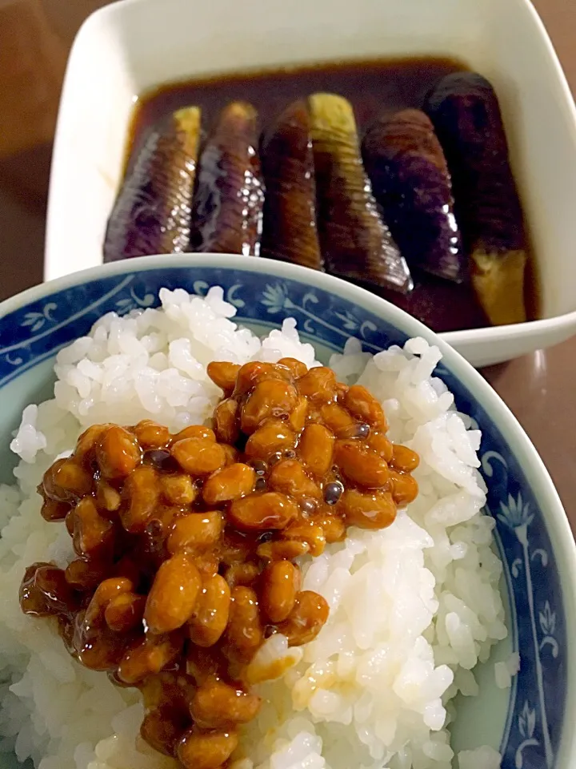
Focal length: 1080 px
Give me the range from the camera to the braised eggplant at (482,190).
1) 33.7cm 2) 57.8cm
1) 33.7cm
